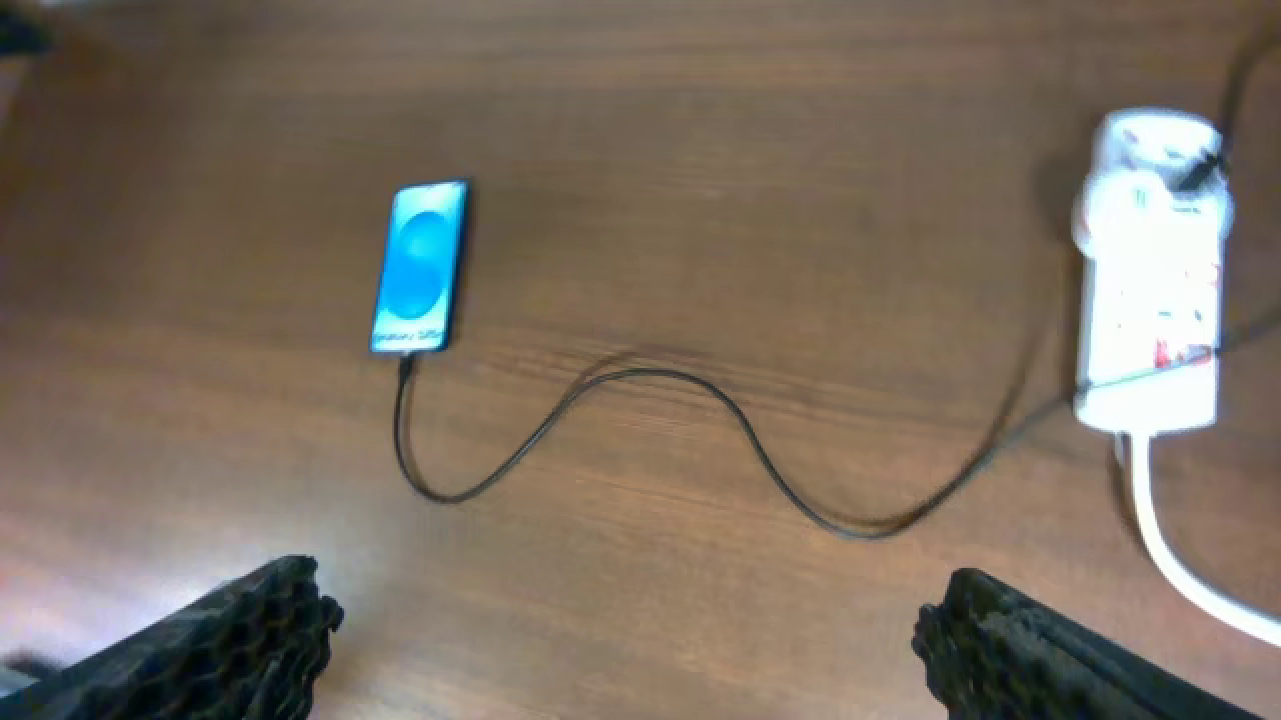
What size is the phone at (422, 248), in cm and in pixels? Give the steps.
True span ≈ 15.5 cm
Endpoints: (408, 350), (432, 185)
Span in pixels = √((432 - 408)² + (350 - 185)²) = 167 px
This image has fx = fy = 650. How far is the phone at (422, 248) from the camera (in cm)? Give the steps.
Distance from the camera = focal length × true span / span in pixels = 650 × 15.5 / 167 = 60.3 cm
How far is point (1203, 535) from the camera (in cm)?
37.4
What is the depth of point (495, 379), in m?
0.53
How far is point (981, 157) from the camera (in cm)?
47.2
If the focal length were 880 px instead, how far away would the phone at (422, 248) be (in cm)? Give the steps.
Distance from the camera = focal length × true span / span in pixels = 880 × 15.5 / 167 = 81.7 cm
